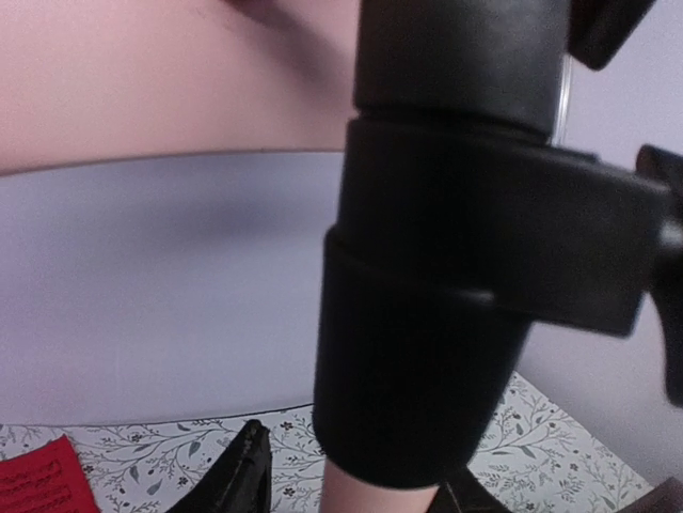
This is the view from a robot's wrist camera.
### For this image, determine the depth of the spot at (x=125, y=363). (Unit: centimeters)
43.7

### What is the depth value of the spot at (x=169, y=343)? (Unit: centimeters)
45.6

### How much distance separates the camera from the spot at (x=634, y=91)? (Unit: centimeters)
44.9

